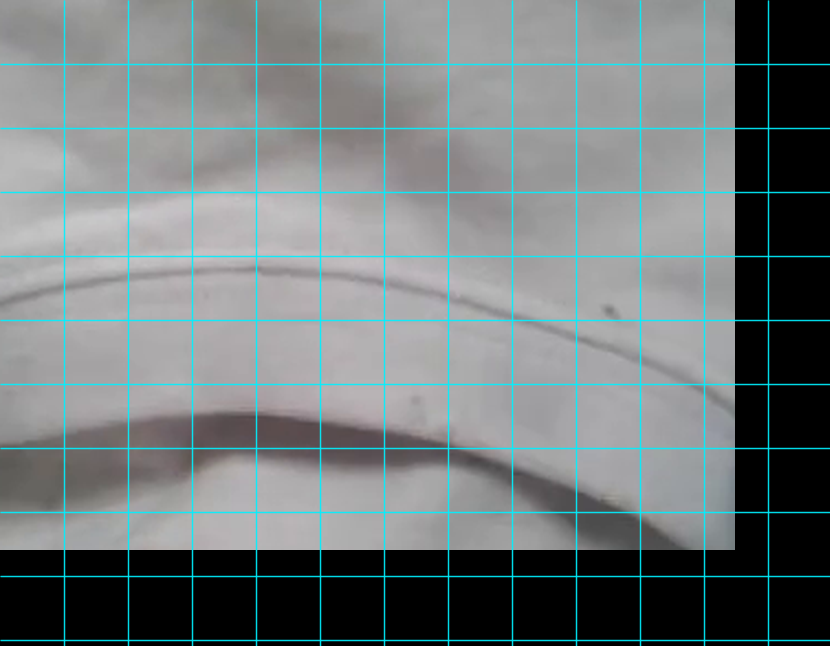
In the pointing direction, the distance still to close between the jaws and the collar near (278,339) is 2.0 cm.
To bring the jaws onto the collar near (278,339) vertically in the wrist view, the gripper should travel 0.5 cm up.
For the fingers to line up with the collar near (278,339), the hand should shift 0.6 cm left.
